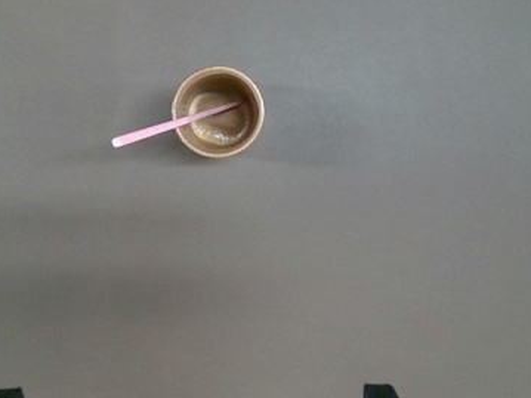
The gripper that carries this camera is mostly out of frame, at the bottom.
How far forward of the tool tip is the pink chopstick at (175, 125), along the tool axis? approx. 356 mm
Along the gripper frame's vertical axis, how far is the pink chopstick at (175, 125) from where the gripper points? up 74 mm
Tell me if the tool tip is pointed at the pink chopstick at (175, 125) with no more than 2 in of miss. no
